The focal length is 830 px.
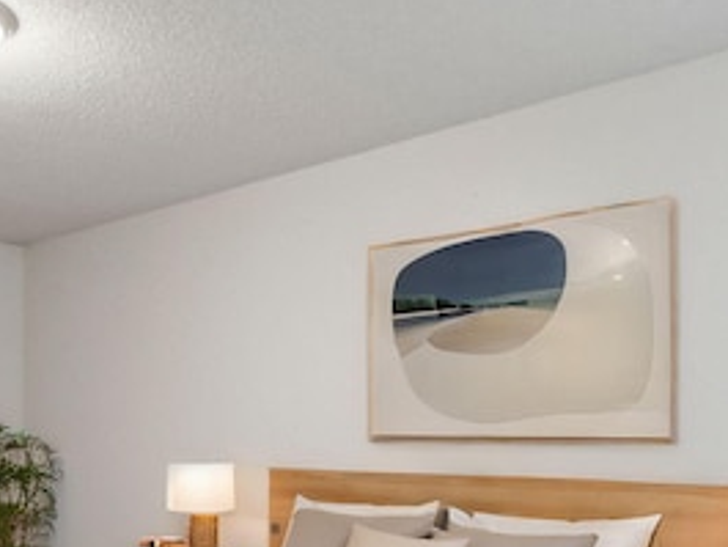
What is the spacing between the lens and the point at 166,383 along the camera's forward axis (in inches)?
192

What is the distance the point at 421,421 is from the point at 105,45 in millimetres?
1950

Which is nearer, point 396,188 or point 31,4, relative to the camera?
point 31,4

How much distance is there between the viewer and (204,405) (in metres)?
4.62

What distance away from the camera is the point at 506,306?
11.4 feet

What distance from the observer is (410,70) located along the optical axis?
3190 mm

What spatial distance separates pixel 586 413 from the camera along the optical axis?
320 cm

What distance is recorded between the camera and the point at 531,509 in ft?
10.5

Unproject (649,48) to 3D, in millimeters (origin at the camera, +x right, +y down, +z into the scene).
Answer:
(974, -749, 3029)

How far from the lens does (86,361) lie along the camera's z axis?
17.9ft

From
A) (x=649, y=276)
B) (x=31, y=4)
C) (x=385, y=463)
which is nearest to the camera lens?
(x=31, y=4)

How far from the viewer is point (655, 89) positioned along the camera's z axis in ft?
10.5

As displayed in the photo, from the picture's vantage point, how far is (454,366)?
360cm

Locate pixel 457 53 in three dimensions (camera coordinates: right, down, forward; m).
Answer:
(0.32, -0.74, 3.06)

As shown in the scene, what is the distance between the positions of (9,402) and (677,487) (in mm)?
4701

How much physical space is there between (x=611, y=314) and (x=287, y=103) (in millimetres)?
1522

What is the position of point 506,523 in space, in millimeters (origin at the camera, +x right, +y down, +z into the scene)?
(549, 969, 3123)

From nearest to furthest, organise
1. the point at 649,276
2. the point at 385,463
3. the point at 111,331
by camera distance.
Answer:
the point at 649,276 < the point at 385,463 < the point at 111,331

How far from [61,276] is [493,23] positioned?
3890 millimetres

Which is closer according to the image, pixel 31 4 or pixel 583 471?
pixel 31 4

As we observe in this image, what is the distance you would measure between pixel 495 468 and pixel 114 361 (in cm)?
281

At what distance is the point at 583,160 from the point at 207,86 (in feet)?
4.85

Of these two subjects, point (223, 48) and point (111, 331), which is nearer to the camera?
point (223, 48)
